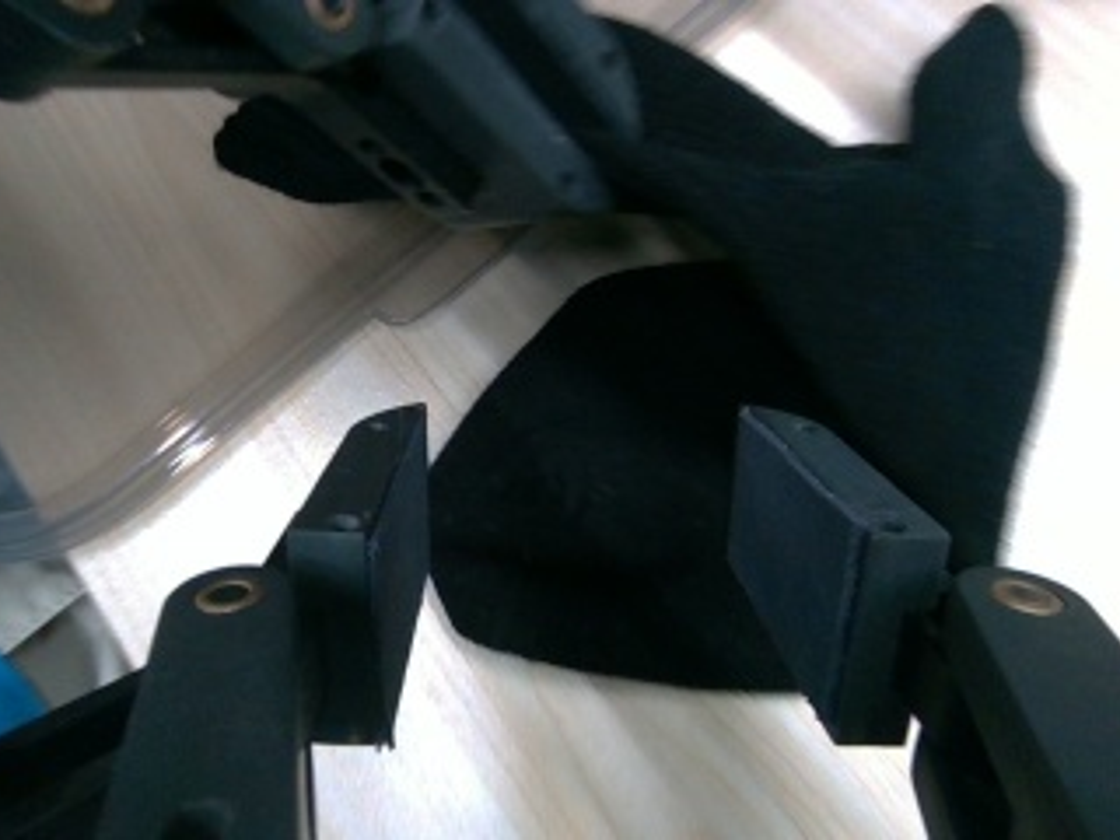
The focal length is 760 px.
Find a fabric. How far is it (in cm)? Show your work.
Location: (866, 323)
Edges: (585, 290), (1034, 398)
Size in pixels = √((1034 - 585)² + (398 - 290)²) = 462 px
Real size ≈ 8.1 cm
Distance from the camera = focal length × real size / size in pixels = 760 × 8.1 / 462 = 13.3 cm
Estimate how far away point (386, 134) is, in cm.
8.5
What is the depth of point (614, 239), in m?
0.152
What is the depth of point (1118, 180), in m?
0.144
